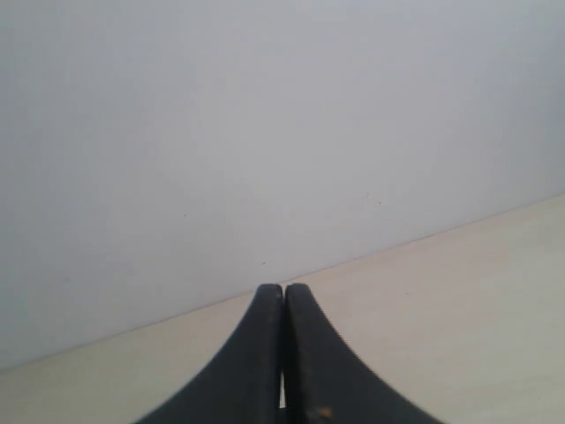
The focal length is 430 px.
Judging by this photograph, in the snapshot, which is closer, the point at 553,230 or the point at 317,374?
the point at 317,374

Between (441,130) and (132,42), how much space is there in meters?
0.429

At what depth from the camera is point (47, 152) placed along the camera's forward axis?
607 millimetres

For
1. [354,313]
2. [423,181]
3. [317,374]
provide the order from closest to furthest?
[317,374] → [354,313] → [423,181]

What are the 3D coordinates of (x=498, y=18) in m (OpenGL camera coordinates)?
(0.276, 0.223, -0.560)

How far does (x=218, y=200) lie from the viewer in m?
0.637

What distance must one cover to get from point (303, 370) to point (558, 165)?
0.685 m

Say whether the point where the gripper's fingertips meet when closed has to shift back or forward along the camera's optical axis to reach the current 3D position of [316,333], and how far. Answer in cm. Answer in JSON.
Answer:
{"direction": "back", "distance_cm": 3.1}

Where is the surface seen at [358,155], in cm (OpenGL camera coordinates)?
(11.0, 5.6, -61.9)

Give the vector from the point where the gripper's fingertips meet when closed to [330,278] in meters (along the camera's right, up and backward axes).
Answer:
(0.072, -0.093, -0.533)

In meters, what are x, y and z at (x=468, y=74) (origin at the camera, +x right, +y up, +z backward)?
(0.248, 0.159, -0.583)

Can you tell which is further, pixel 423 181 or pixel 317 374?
pixel 423 181

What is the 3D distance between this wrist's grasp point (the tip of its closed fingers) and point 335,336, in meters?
0.033

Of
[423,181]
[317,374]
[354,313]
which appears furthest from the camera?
[423,181]

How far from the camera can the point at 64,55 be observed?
0.565 metres

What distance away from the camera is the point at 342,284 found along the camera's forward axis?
625 mm

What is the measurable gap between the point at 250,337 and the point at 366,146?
551mm

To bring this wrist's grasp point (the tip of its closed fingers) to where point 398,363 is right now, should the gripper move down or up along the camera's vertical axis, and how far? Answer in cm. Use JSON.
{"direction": "down", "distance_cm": 13.9}

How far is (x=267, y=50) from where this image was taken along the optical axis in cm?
56.7

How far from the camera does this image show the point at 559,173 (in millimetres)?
636

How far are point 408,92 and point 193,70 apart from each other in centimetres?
28.8

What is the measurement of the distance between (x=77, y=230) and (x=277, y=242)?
0.298m

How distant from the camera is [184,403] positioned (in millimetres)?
65

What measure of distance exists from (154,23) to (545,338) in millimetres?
558

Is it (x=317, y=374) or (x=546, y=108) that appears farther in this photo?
(x=546, y=108)

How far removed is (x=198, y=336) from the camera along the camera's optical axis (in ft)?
2.074

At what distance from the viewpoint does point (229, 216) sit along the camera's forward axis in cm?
64.7
